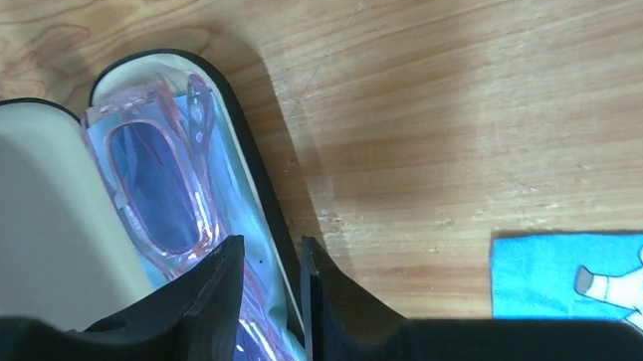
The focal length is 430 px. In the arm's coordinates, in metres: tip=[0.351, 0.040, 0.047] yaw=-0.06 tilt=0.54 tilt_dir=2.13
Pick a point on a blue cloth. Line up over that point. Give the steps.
Blue cloth: pixel (535, 262)
Going straight down, the gripper lands at: (287, 221)
Gap right in the image ≈ 0.087 m
Gap up in the image ≈ -0.004 m
Image right, in the arm's axes = (cos(yaw), sin(yaw)) = (cos(-0.06), sin(-0.06)) = (0.998, -0.060)
Image up, in the arm's axes = (-sin(yaw), cos(yaw)) = (0.060, 0.998)
Move = gap right × image right + gap up × image up = 0.087 × (0.998, -0.060) + (-0.004) × (0.060, 0.998) = (0.087, -0.009) m
Target = tip + move = (0.351, 0.040) + (0.087, -0.009) = (0.438, 0.031) m
Distance to move = √(0.087² + (-0.009)²) = 0.087 m
Lined up before the move (within 0.02 m)? 0.087 ≥ 0.02, so no
